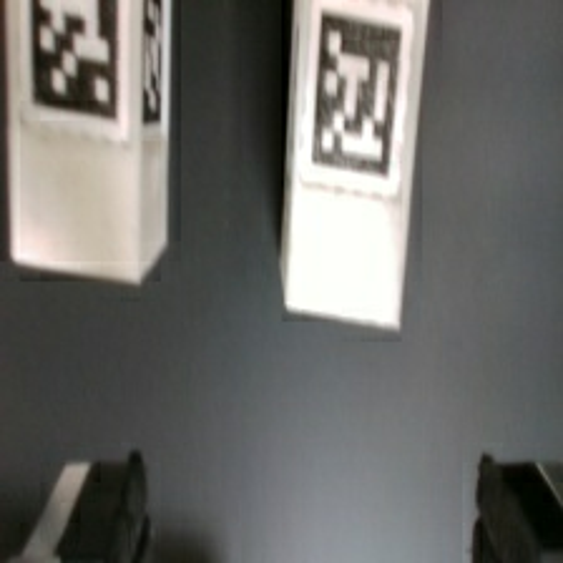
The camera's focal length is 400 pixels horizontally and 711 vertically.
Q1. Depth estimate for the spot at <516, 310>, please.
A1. approximately 13.9 centimetres

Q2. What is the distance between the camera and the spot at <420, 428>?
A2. approximately 14.2 centimetres

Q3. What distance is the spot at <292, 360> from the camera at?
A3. approximately 13.6 centimetres

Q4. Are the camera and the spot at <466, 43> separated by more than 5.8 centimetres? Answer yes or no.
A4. yes

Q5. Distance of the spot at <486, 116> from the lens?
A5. approximately 12.9 centimetres

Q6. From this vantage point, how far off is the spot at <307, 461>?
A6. approximately 14.1 centimetres

